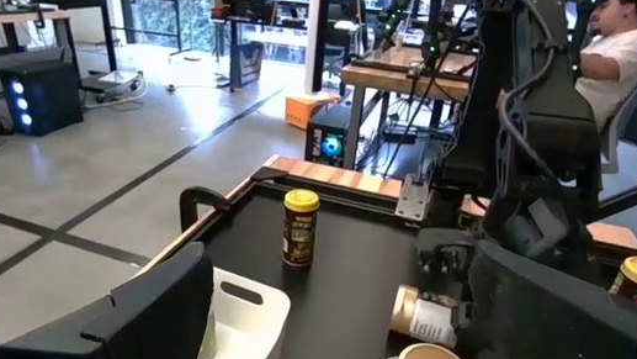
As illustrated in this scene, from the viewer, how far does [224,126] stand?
3719 millimetres

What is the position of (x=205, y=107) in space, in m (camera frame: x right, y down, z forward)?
(-1.191, -0.747, 4.157)

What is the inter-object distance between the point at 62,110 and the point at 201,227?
3548 millimetres

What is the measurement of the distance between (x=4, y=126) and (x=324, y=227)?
3.788 m

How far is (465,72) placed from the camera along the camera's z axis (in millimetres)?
2055

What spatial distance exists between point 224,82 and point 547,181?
16.899ft

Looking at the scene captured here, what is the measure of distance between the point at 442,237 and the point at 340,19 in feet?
11.763

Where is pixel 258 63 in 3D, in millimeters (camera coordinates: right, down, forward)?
(-751, -1429, 4946)

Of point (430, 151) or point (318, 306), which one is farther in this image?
point (430, 151)

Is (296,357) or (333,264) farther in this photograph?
(333,264)

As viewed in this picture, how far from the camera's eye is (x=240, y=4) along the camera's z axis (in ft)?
14.202

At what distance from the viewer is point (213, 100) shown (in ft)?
14.526

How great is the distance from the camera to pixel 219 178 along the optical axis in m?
2.793

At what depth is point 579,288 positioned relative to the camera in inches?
3.04

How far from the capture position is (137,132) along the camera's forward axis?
3481 millimetres

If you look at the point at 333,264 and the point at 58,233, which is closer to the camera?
the point at 333,264

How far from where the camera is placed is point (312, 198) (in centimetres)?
58.5
